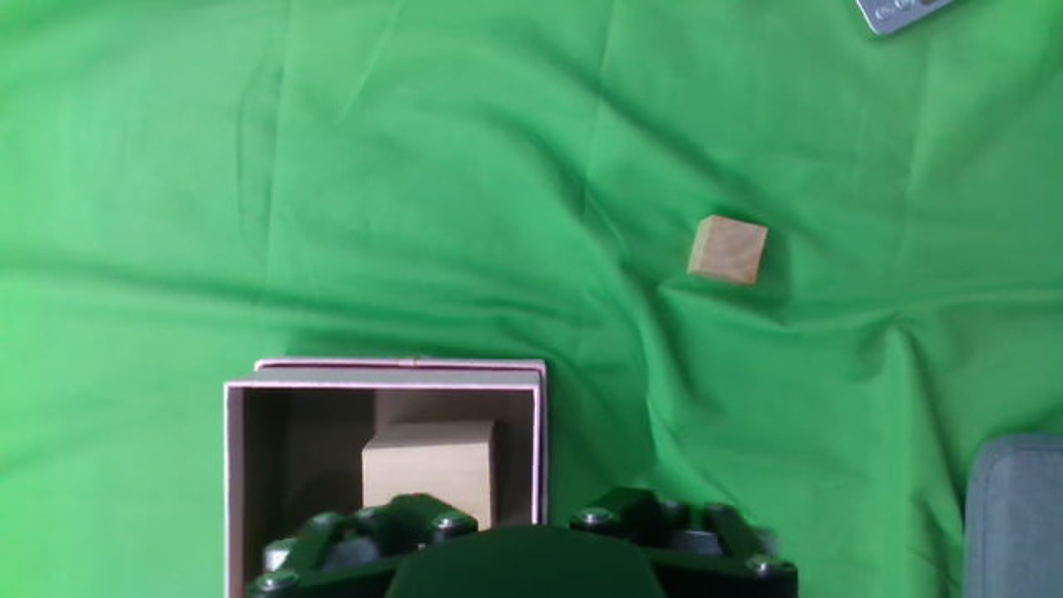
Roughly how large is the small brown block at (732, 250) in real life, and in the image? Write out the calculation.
Physical size ≈ 3.5 cm
Edge pixels: (695, 242), (760, 257)
Size in pixels = sqrt((760 - 695)^2 + (257 - 242)^2) = 67 px
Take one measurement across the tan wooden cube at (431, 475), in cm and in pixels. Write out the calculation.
Physical size ≈ 6.3 cm
Edge pixels: (362, 475), (494, 475)
Size in pixels = 494 - 362 = 132 px
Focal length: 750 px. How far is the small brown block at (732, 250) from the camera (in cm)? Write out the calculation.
Depth = focal length * physical size / size in pixels = 750 * 3.5 / 67 = 39.2 cm
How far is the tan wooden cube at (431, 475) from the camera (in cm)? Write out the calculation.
Depth = focal length * physical size / size in pixels = 750 * 6.3 / 132 = 35.8 cm
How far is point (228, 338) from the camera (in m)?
0.42
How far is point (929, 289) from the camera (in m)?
0.42
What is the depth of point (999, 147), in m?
0.43
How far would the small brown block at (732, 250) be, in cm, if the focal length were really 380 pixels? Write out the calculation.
Depth = focal length * physical size / size in pixels = 380 * 3.5 / 67 = 19.9 cm
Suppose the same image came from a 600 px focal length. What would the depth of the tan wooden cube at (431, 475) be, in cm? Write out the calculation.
Depth = focal length * physical size / size in pixels = 600 * 6.3 / 132 = 28.6 cm
